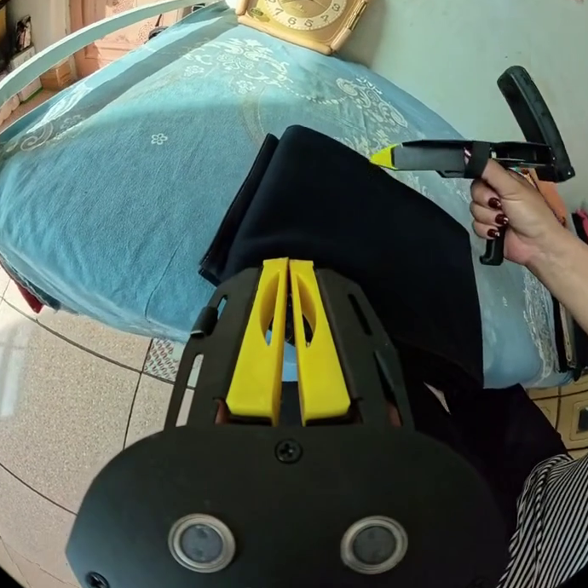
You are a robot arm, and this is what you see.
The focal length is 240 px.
In terms of distance to the camera, which is greater: the point at (112,353) or the point at (221,83)? Reply in plain English. the point at (112,353)
In terms of distance to the camera, which is greater: the point at (405,116) or the point at (142,175)? Reply in plain English. the point at (405,116)
In terms of distance to the camera, which is greater: the point at (83,214) or the point at (220,104)? Reply in plain English. the point at (220,104)
Guess how far the point at (204,250) is from the lens. Reply in plain English. It's 302 millimeters away.
dist the point at (204,250) to the point at (221,83)? Reply in plain English. I'd say 469 millimeters.
Find the distance between the point at (142,175) and the point at (220,104). Reply in plain English. About 260 millimeters, straight-line.
